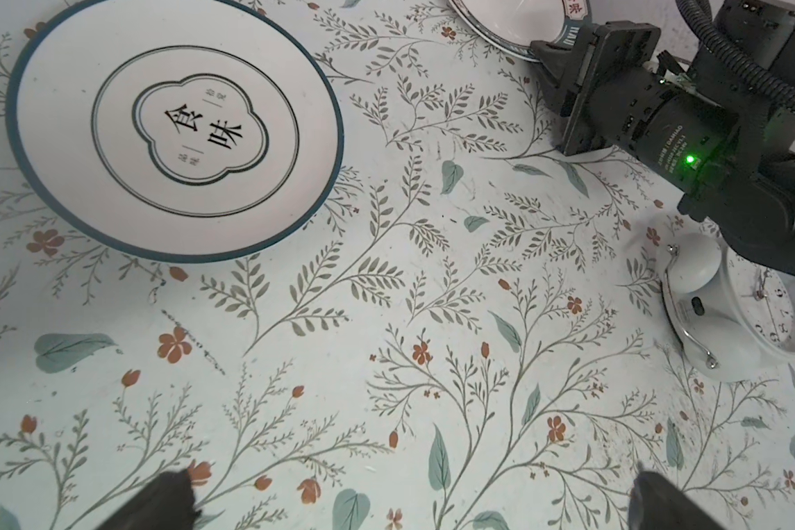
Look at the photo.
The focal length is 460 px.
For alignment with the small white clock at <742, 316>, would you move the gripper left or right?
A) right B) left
A) right

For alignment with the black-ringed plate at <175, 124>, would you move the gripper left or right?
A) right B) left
B) left

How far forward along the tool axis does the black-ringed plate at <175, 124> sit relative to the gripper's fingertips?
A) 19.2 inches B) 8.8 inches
B) 8.8 inches

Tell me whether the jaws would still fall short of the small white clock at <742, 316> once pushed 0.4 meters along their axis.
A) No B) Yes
A) No

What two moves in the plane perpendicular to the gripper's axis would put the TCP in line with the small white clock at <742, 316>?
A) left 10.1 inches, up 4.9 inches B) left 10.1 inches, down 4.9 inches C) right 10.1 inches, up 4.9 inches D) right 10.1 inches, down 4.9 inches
D) right 10.1 inches, down 4.9 inches

